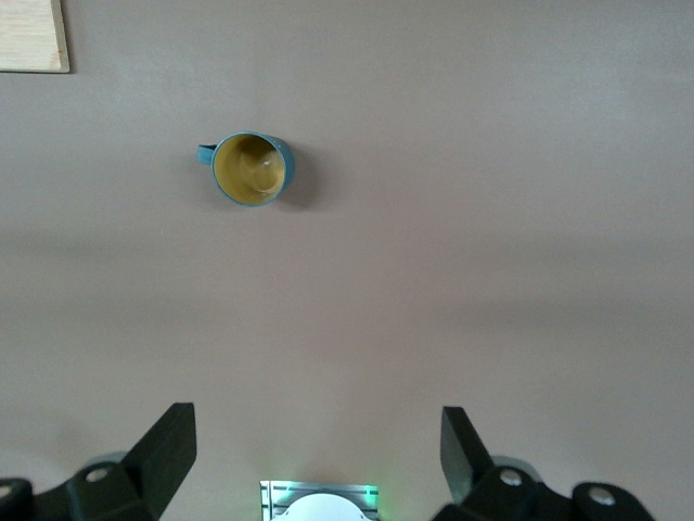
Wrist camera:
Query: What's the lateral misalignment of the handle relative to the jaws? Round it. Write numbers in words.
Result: left six inches
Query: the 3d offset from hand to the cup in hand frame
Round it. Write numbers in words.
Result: left four inches; up six inches; forward sixteen inches
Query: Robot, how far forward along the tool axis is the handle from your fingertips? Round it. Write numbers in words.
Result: thirteen inches
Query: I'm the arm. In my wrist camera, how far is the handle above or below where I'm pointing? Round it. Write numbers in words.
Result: up six inches
